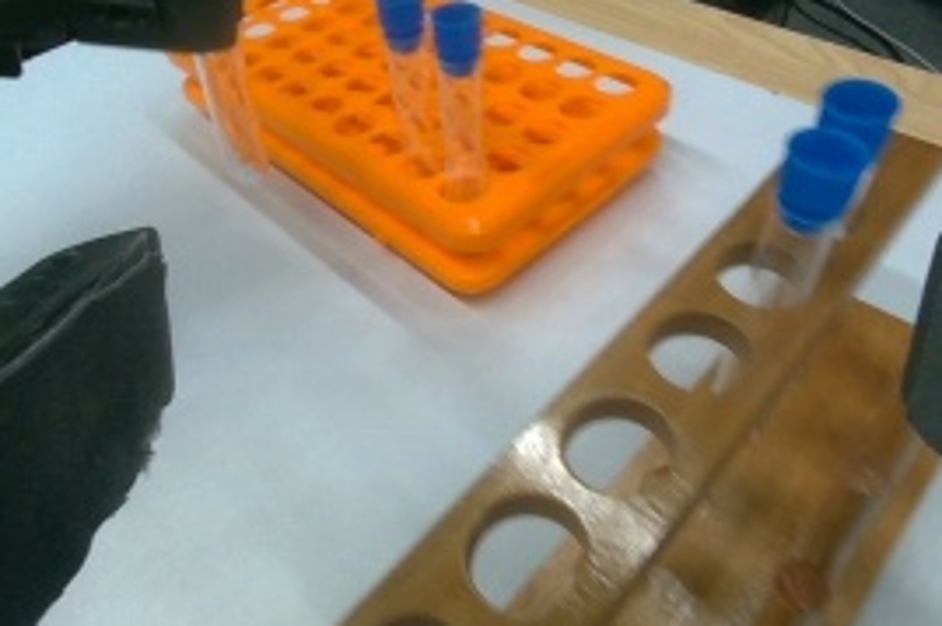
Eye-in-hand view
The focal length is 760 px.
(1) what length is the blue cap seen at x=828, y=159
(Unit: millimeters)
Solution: About 22mm
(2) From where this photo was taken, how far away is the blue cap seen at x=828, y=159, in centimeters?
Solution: About 15.5cm
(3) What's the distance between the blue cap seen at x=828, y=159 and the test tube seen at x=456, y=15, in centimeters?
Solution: About 12.0cm
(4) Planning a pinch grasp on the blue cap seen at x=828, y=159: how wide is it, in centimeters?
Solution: About 1.4cm
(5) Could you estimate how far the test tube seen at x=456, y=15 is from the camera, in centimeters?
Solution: About 23.3cm
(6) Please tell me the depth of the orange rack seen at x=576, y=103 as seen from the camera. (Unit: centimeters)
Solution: About 31.8cm
